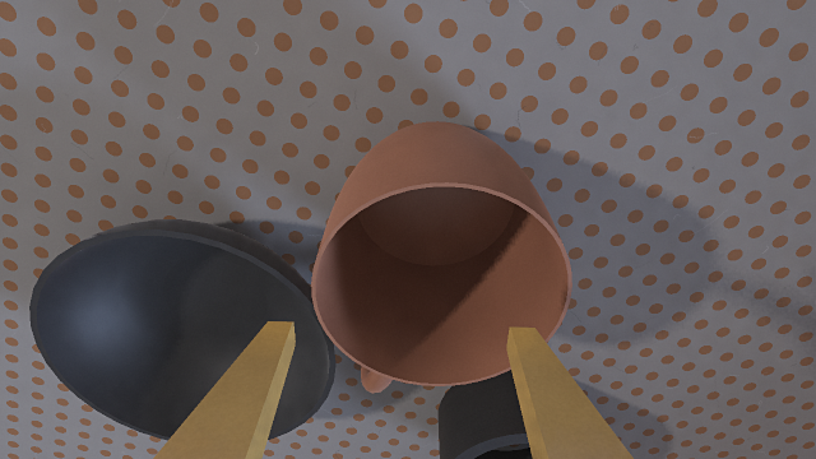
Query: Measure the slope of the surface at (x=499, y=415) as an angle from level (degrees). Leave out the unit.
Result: 90
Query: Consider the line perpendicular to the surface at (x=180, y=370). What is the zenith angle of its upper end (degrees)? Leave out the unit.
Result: 44
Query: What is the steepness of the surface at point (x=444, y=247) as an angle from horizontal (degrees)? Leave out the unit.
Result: 0
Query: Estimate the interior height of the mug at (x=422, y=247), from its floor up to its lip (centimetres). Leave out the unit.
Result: 7
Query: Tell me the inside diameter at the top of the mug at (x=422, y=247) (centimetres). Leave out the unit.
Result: 9
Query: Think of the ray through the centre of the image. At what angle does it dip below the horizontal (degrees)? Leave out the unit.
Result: 58
